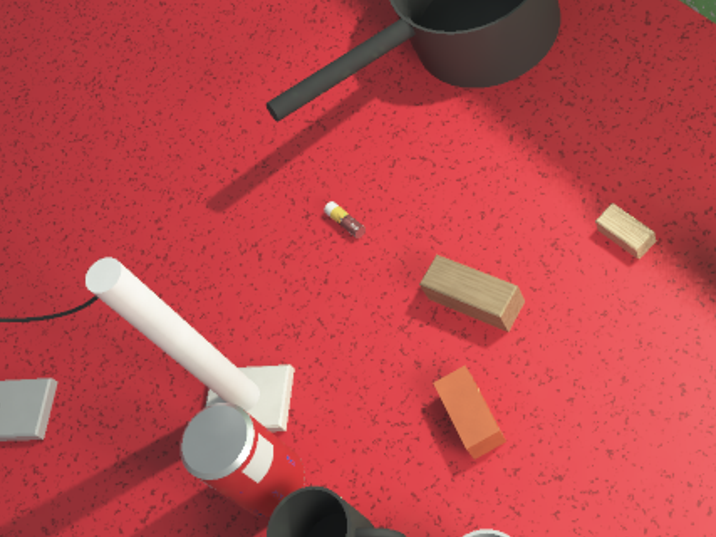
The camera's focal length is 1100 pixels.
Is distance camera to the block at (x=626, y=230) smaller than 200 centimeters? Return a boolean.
true

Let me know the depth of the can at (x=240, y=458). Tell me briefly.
That's 90.8 centimeters.

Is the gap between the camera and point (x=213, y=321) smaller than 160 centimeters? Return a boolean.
true

